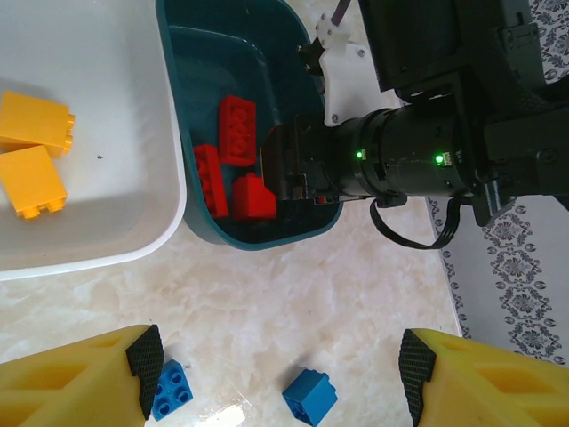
How far does the camera sit from the teal tray at 204,44?
Answer:
approx. 36.2 centimeters
How far does the camera sit from the spot at 416,398?
Answer:
approx. 8.4 centimeters
How far does the camera sit from the spot at 487,69?
Answer:
approx. 14.8 centimeters
How far does the camera sit from the spot at 249,100?
Answer:
approx. 38.7 centimeters
How far does the camera sit from the spot at 375,327?
Answer:
approx. 44.9 centimeters
How far does the camera sit from the spot at 364,311?
Answer:
approx. 44.2 centimeters
